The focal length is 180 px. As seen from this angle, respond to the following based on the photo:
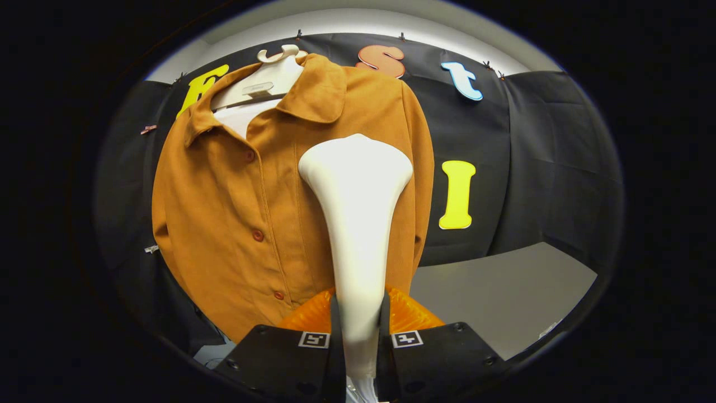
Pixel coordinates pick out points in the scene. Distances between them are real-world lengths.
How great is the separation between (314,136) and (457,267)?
1.222ft

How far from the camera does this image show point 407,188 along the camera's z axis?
18.4 centimetres

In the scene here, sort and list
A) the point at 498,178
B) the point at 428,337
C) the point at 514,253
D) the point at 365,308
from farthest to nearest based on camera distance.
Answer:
the point at 498,178 > the point at 514,253 > the point at 365,308 > the point at 428,337

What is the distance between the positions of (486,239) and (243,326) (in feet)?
3.290

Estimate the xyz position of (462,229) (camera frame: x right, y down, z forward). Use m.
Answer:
(0.440, 0.102, 0.718)

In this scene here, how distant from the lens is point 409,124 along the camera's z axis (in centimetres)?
18.6

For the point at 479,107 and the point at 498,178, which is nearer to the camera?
the point at 479,107

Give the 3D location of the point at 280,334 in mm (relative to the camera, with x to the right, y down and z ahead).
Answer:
(-39, 68, 60)

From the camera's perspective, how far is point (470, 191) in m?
0.672

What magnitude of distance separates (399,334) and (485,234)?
90.9 cm

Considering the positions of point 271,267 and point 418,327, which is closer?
point 418,327

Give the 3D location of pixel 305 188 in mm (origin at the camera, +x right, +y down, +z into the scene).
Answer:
(-58, -24, 178)

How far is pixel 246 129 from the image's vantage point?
15.1cm

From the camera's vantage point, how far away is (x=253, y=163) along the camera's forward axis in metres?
0.161

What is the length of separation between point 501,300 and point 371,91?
1.320ft

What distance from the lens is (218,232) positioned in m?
0.174

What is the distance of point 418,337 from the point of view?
0.060 metres

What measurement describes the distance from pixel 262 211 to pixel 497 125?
3.183 feet

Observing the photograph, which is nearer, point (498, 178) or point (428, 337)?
point (428, 337)

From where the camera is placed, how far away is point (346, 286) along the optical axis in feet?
0.353

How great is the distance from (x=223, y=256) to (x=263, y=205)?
4.20 inches

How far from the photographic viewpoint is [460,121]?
1.927 ft

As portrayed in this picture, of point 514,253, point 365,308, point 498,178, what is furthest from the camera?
point 498,178
